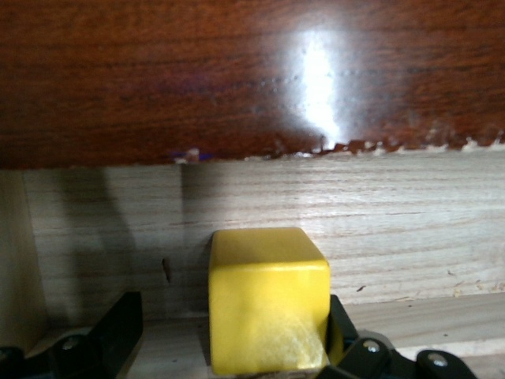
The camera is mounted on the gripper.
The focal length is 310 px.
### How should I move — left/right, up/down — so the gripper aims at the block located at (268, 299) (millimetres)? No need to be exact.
Right by 16mm, up by 20mm

